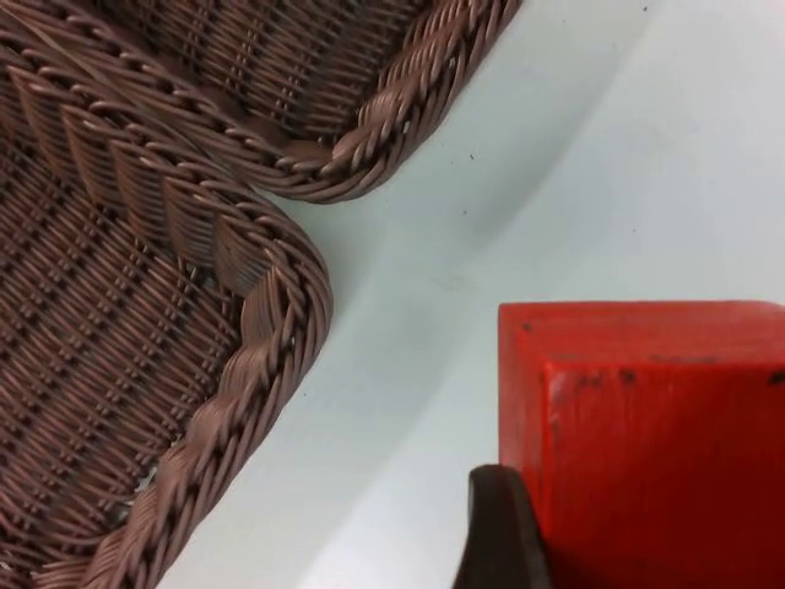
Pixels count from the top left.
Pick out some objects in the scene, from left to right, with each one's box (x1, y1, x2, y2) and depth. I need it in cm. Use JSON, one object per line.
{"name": "brown wicker basket", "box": [0, 0, 521, 202], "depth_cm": 31.4}
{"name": "brown wicker basket", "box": [0, 11, 331, 589], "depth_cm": 30.1}

